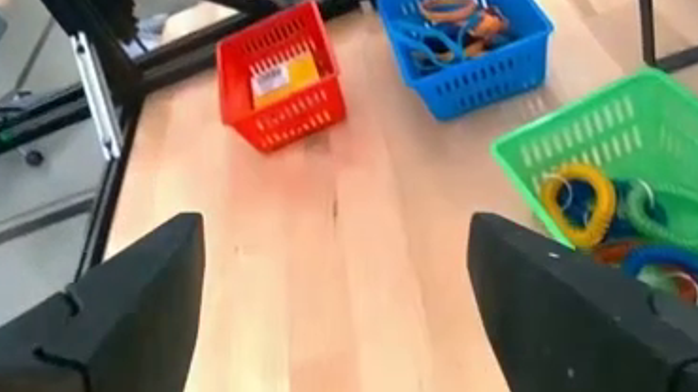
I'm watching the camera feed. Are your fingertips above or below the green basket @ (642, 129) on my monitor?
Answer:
below
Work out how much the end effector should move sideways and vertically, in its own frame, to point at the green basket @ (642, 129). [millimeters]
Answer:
right: 219, then down: 79
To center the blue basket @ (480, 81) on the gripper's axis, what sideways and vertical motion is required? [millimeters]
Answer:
right: 137, then down: 71
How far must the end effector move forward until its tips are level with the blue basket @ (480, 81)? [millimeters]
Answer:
361
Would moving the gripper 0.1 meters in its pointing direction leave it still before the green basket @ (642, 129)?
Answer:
yep
